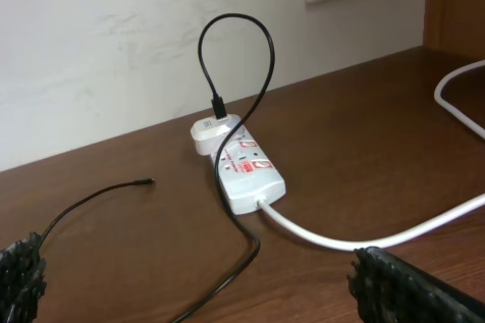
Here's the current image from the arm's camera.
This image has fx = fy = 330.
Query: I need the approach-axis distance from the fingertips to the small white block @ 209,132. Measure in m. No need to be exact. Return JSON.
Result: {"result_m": 0.32}
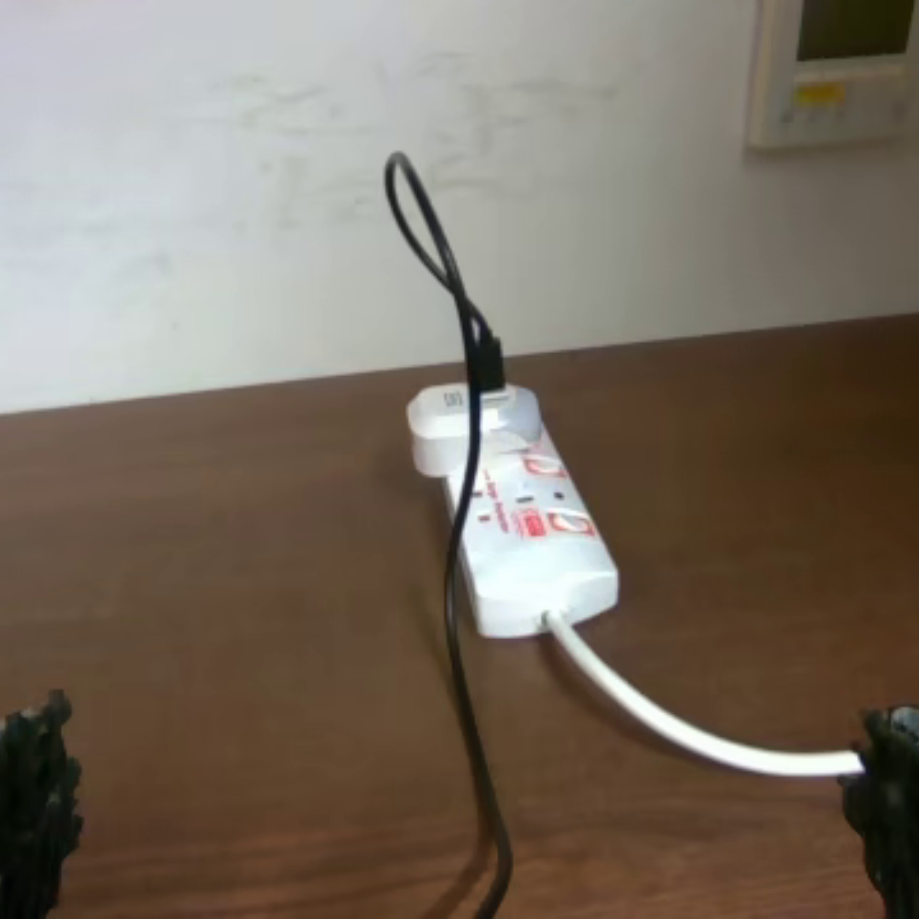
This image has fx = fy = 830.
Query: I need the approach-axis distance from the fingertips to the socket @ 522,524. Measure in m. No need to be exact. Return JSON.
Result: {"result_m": 0.27}
